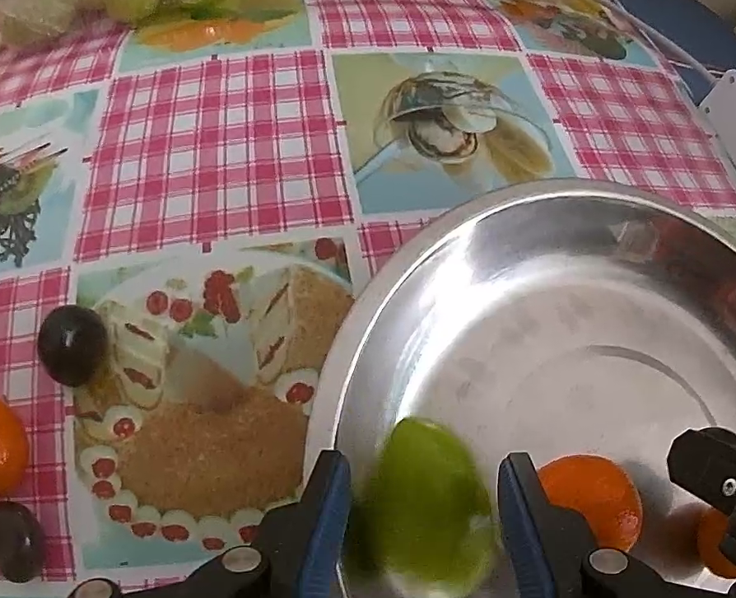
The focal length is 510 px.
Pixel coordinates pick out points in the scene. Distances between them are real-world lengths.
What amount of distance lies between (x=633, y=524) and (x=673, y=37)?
1.376ft

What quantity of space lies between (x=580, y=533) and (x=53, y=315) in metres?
0.17

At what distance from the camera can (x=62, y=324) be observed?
150 millimetres

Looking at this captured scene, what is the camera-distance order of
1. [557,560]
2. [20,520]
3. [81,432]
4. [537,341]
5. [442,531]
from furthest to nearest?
[537,341], [81,432], [20,520], [442,531], [557,560]

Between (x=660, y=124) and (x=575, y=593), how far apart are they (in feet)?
0.98

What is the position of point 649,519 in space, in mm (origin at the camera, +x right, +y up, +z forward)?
(105, -83, 156)

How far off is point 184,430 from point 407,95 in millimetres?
192

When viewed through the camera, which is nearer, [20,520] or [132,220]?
[20,520]

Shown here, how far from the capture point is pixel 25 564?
0.12 metres

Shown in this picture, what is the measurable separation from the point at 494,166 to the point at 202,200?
0.14m

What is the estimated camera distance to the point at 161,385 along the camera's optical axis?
169mm

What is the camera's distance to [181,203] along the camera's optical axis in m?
0.21

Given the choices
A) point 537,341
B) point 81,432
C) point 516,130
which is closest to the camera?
point 81,432

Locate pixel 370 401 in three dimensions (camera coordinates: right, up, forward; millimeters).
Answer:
(1, -31, 152)

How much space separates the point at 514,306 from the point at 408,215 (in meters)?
0.06

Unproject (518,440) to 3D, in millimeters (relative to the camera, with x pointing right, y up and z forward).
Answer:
(53, -50, 169)

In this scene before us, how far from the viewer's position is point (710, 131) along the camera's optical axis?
0.28m

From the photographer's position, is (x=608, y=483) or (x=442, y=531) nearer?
(x=442, y=531)

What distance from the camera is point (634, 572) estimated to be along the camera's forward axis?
2.56 inches

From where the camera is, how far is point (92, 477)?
0.494 feet

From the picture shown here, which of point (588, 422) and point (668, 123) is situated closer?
point (588, 422)

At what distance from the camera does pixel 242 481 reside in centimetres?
15.6

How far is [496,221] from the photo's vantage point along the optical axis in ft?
0.58
